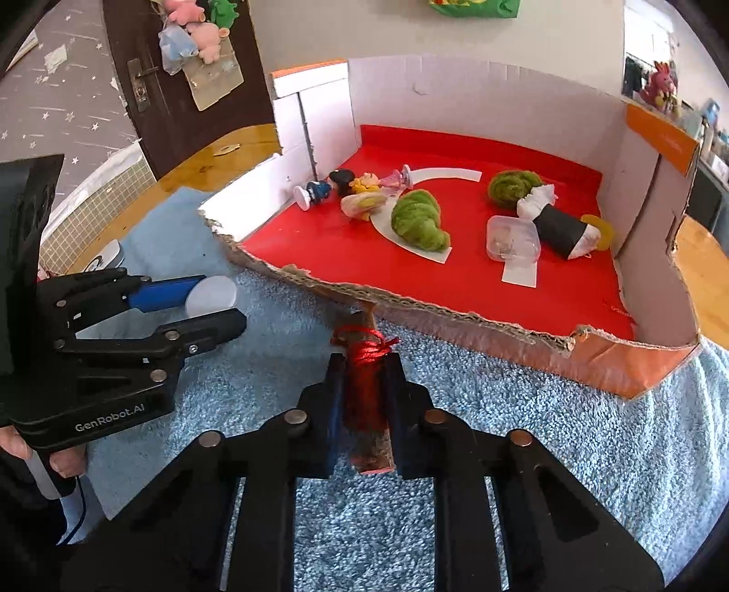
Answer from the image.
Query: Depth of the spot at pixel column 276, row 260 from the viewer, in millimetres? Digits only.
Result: 175
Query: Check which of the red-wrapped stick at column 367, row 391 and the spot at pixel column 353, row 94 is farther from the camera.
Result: spot at pixel column 353, row 94
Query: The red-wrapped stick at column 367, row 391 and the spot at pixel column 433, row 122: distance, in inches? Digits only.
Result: 9.9
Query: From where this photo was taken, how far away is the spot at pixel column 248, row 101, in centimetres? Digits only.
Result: 118.9
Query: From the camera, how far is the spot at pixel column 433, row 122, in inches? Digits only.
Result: 9.3
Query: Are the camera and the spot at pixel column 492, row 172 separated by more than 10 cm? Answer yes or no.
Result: Yes.
